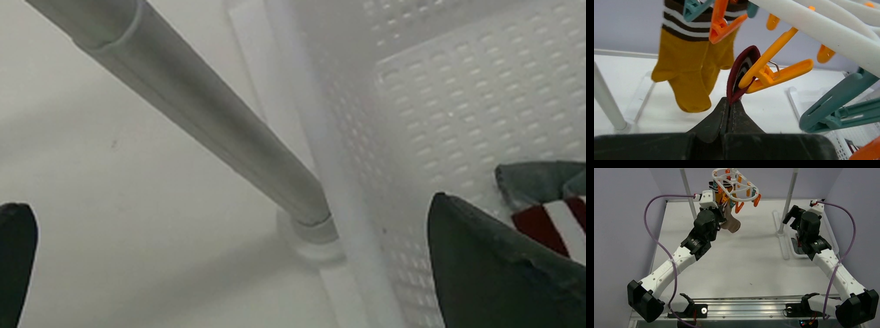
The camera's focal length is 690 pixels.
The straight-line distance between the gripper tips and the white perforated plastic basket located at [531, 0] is 347 millimeters.
